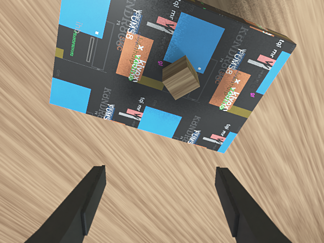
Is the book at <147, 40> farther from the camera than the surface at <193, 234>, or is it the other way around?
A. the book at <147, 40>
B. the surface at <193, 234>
B

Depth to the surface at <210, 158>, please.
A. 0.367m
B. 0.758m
A

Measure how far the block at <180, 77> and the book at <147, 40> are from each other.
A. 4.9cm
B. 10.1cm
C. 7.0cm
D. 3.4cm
A

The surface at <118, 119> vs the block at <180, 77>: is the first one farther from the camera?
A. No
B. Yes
B

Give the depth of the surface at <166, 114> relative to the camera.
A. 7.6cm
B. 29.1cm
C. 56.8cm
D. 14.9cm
B

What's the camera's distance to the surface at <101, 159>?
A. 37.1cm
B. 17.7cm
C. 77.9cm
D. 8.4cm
A

